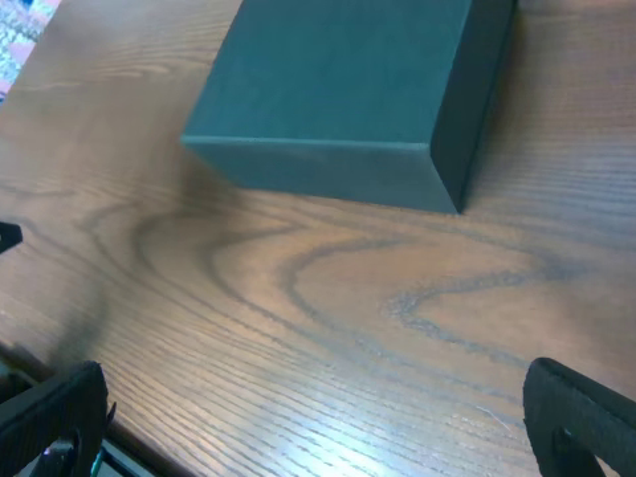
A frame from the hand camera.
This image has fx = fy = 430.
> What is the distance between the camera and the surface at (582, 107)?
About 0.273 meters.
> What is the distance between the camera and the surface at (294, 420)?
About 0.288 meters.
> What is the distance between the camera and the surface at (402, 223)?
About 0.304 meters.
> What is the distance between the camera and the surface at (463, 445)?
About 0.236 meters.
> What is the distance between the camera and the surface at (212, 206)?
About 0.405 meters.
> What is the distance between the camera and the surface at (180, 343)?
About 0.362 meters.
